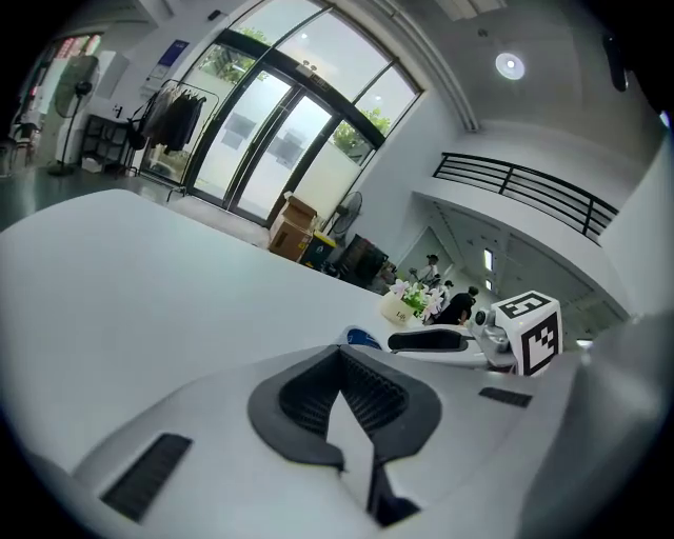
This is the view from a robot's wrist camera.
Find the distance between the tape roll at x=362, y=338 and the camera.
Answer:
0.26 m
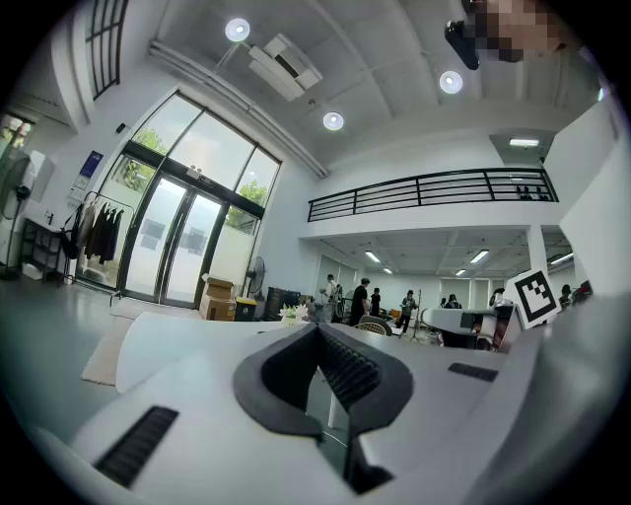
Find the distance between the spot at pixel x=358, y=149 and the camera.
Answer:
3.94 m
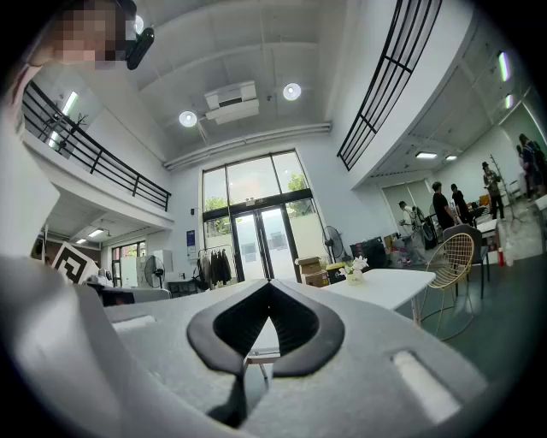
Find the distance between the spot at pixel x=339, y=188 and the camera.
Answer:
3.43 m
